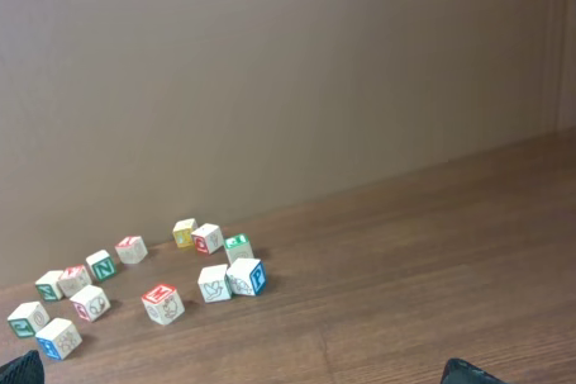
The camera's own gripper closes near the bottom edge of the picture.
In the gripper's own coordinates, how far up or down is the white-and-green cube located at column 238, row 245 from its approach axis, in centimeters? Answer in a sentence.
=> The TCP, moving up or down in the gripper frame to center on the white-and-green cube located at column 238, row 245, needs to go 15.7 centimetres down.
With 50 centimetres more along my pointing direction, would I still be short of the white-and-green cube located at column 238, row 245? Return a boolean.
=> false
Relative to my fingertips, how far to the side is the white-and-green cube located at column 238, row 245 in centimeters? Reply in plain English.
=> 0.7 centimetres to the left to line up with the white-and-green cube located at column 238, row 245.
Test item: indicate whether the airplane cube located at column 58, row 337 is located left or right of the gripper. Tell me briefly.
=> From what I can see, left.
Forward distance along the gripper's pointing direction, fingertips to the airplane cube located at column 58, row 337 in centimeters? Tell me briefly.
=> 27.2 centimetres forward.
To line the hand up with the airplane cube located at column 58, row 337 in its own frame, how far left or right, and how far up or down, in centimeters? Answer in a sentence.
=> Aligning the claw with the airplane cube located at column 58, row 337 in gripper coordinates takes 19.6 centimetres to the left and 21.5 centimetres down.
